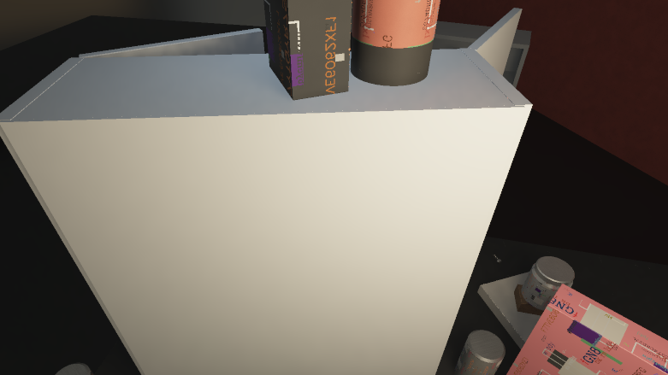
Q: Is the jar near column 546, row 280 in excess of 1000 mm from the lens? (Y/N)
A: N.
Q: Which is more close to camera, the spot at column 330, row 330 or the can near column 479, row 360?
A: The spot at column 330, row 330.
Q: Does the spot at column 123, row 250 sit beyond the 220 mm mark from the camera? (Y/N)
A: Y.
